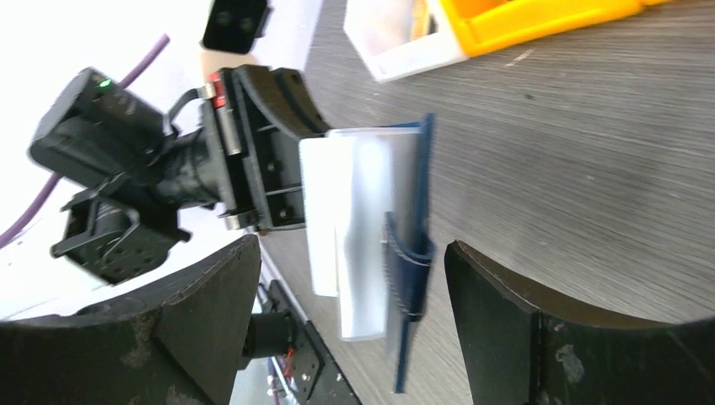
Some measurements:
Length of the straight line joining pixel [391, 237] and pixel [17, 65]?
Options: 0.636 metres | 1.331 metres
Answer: 0.636 metres
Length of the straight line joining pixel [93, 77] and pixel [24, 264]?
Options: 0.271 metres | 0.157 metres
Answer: 0.157 metres
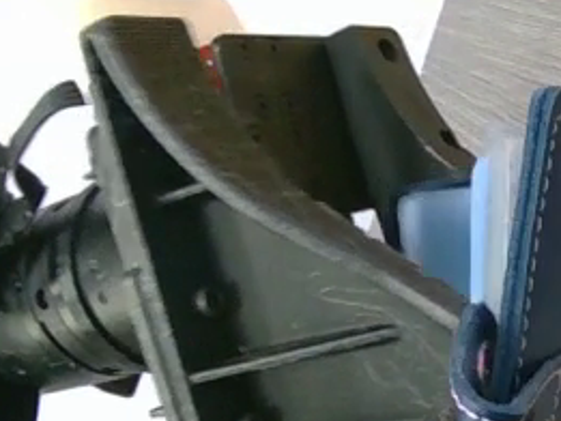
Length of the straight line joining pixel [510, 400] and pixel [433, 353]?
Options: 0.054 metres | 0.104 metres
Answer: 0.054 metres
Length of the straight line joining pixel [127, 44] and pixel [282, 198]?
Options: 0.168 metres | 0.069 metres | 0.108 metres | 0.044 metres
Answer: 0.044 metres
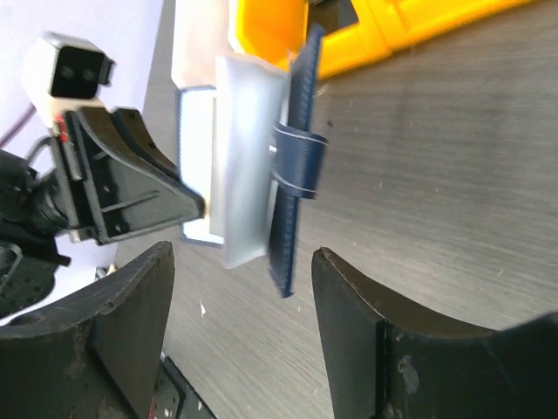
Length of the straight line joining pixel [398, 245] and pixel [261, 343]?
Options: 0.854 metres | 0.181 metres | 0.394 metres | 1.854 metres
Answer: 0.181 metres
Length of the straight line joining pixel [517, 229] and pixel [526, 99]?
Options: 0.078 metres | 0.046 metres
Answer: 0.078 metres
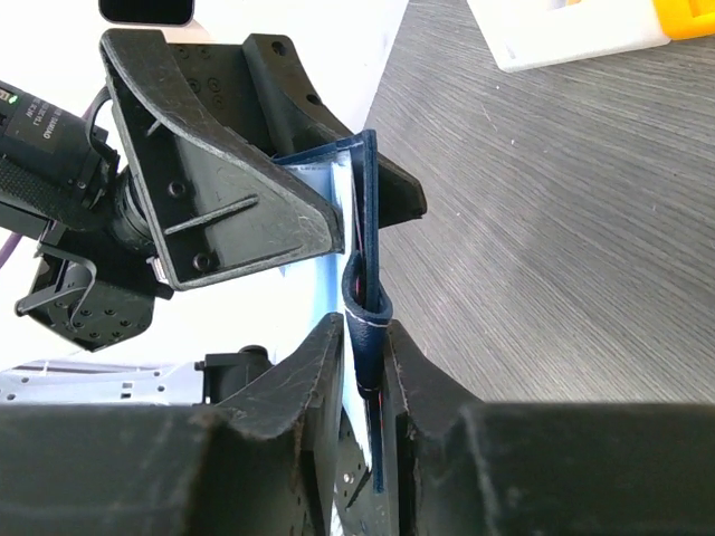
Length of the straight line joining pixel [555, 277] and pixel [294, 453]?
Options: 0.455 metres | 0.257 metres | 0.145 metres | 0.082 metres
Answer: 0.257 metres
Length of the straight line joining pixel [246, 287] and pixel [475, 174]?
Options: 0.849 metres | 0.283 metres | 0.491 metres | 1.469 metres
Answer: 0.491 metres
